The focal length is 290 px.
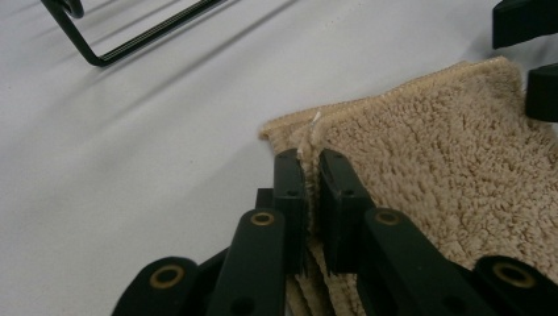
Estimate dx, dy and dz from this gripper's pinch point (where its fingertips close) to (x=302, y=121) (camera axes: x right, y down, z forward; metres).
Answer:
(-0.001, -0.021, 0.001)

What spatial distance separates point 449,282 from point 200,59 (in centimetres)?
12.7

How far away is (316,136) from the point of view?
0.101m

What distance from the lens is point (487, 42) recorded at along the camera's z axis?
16.6cm

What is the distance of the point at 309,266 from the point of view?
83mm

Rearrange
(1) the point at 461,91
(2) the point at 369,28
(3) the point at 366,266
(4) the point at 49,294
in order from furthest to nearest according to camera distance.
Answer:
(2) the point at 369,28 → (1) the point at 461,91 → (4) the point at 49,294 → (3) the point at 366,266

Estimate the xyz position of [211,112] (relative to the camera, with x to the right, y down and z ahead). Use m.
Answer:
(-0.029, -0.019, 0.123)

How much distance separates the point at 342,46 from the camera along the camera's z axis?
0.149 meters

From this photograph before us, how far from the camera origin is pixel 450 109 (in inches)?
4.37

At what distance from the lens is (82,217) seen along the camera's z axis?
3.91 inches

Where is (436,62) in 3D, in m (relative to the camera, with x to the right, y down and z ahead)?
(0.086, -0.052, 0.154)

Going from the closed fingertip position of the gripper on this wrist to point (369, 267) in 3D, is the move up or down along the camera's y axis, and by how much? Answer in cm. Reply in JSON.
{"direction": "down", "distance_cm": 1.9}

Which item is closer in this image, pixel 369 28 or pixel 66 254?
pixel 66 254

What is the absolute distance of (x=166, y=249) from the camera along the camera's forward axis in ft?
0.325

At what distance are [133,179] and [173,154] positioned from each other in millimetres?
17

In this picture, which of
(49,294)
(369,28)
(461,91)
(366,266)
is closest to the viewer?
(366,266)

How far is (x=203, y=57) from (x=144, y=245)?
0.086m

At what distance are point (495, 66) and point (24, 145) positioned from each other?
0.194 meters

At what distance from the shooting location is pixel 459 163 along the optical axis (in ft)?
0.334

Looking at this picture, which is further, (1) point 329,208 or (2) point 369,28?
(2) point 369,28

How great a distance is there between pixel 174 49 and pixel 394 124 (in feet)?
0.340

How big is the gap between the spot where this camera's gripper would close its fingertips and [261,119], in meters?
0.032

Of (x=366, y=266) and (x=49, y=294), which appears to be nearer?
(x=366, y=266)

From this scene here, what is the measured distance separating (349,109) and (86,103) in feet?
0.349

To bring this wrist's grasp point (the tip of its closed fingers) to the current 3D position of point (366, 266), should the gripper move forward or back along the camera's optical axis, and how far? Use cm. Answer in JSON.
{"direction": "back", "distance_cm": 4.7}

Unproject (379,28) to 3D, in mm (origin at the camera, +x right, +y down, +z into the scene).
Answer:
(57, -72, 158)

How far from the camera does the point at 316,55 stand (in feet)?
0.472
